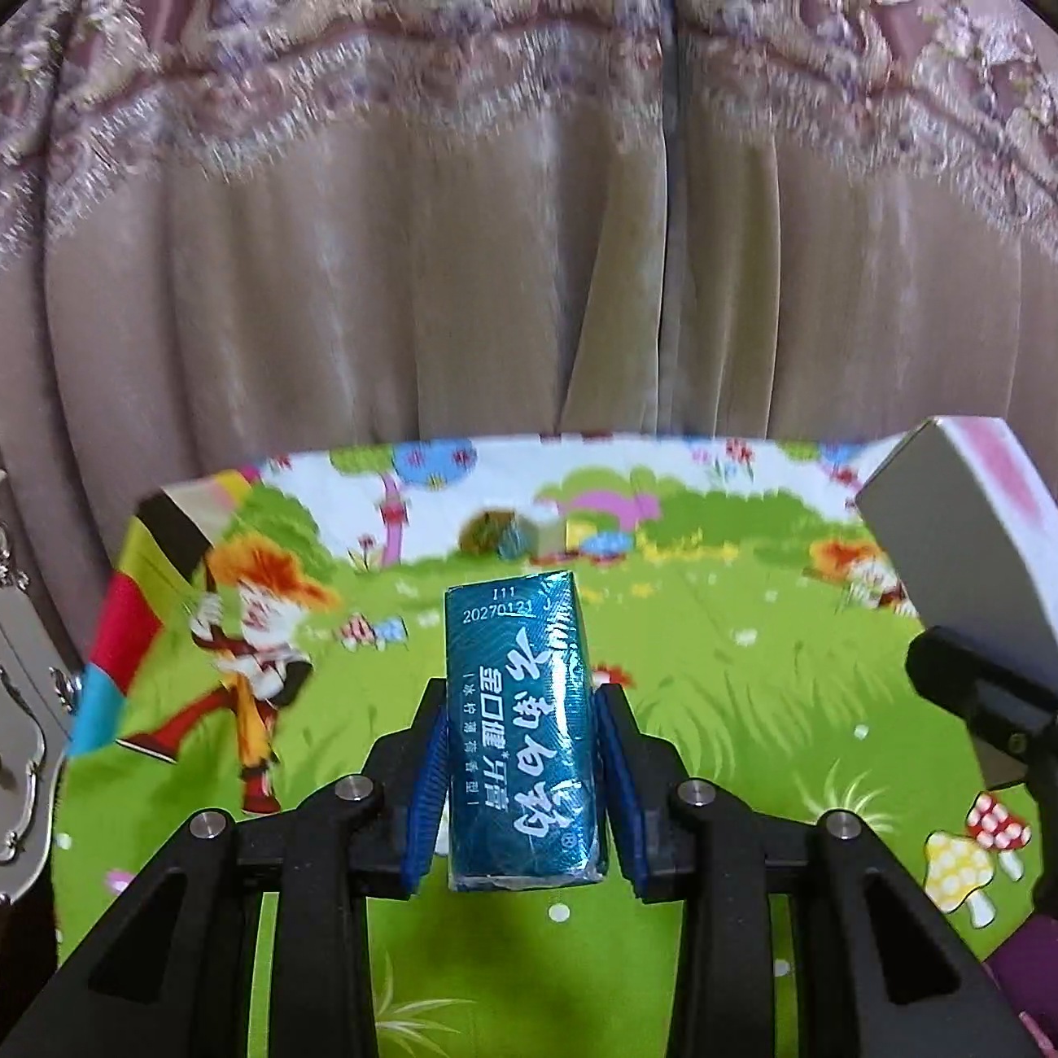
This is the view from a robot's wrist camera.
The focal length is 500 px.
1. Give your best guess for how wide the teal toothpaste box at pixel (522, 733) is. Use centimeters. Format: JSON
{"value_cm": 3.0}
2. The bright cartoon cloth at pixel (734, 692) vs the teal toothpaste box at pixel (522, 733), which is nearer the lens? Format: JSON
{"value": "teal toothpaste box"}
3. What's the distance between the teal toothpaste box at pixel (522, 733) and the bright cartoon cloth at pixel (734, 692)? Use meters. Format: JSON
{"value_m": 0.271}
